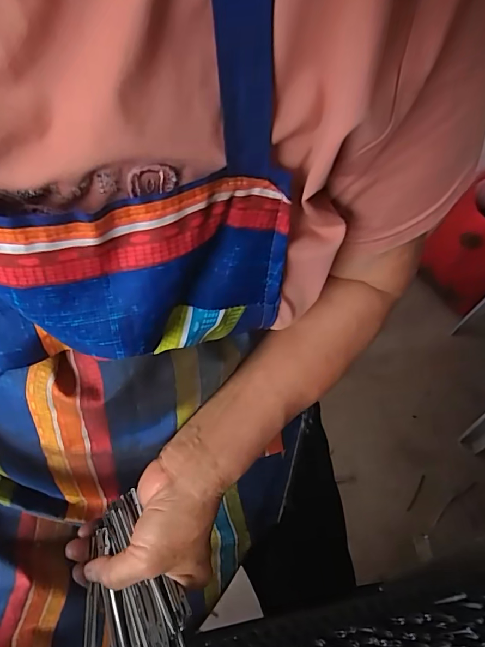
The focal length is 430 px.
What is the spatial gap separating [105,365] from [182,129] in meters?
0.15

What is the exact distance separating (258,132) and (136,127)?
0.05m

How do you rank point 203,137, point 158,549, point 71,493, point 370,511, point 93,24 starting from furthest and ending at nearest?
1. point 370,511
2. point 71,493
3. point 158,549
4. point 203,137
5. point 93,24

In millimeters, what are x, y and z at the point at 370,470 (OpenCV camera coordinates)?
(309, 368, 1015)

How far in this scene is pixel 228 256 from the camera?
22.8cm

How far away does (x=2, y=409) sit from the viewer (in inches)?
11.31

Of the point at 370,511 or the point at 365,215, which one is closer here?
the point at 365,215

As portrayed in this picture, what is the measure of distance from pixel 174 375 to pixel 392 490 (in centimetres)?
87.4

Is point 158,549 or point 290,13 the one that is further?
point 158,549

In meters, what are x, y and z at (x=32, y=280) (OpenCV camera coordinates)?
(-0.085, -0.014, 0.179)

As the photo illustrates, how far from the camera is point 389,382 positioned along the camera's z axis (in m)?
1.16

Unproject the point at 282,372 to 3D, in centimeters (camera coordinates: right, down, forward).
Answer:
(2.7, 4.0, 31.2)

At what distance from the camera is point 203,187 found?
0.646 ft

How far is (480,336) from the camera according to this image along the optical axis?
1.23 meters

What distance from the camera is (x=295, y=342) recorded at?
32.5 centimetres

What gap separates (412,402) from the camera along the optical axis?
1132mm

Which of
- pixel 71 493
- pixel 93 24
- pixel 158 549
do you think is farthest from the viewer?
pixel 71 493

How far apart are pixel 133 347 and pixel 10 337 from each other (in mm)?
70

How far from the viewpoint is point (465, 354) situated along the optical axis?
1222 mm

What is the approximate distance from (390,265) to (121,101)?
0.693 feet

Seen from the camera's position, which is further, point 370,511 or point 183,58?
point 370,511

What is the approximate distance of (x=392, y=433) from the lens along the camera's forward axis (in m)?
1.08

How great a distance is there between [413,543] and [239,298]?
3.002 ft
